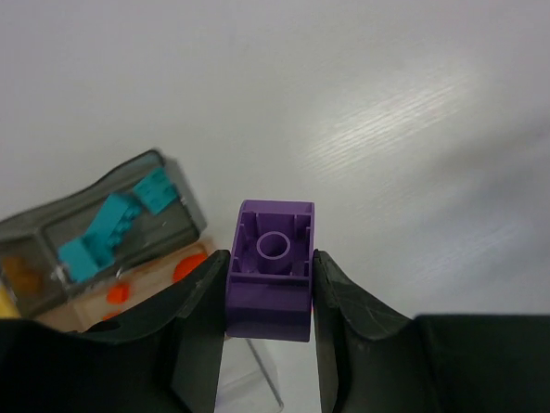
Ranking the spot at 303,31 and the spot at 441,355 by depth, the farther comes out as the spot at 303,31.
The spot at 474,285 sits 360 mm from the camera.
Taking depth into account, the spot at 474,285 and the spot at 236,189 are 259 mm apart.
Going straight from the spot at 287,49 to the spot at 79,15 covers 194 mm.
